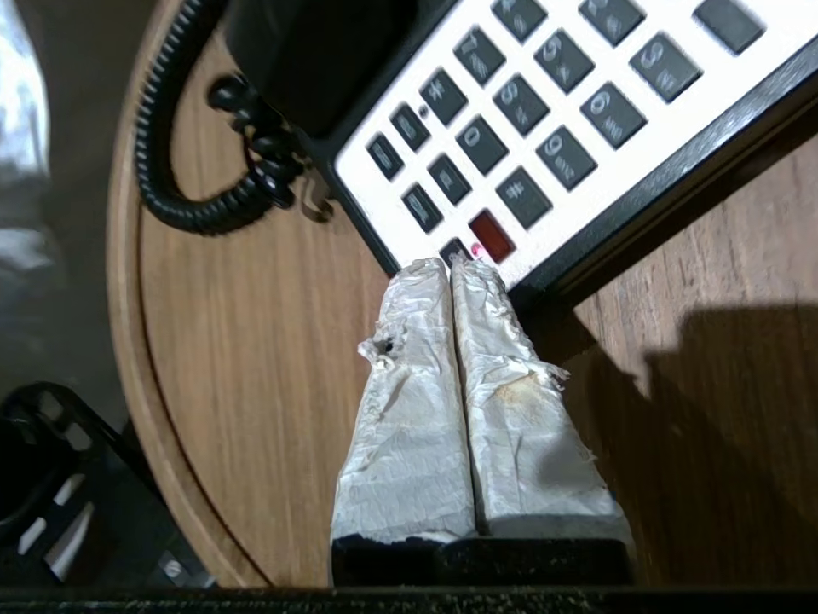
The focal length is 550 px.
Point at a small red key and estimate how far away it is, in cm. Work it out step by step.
Pixel: (492, 236)
Endpoints: (477, 216), (506, 256)
Size in the image = √((506 - 477)² + (256 - 216)²) = 49 px
True size ≈ 1.5 cm
Depth = focal length × true size / size in the image = 550 × 1.5 / 49 = 16.8 cm
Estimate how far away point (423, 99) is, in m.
0.17
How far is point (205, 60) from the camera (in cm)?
26.4
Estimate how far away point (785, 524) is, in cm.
15.3
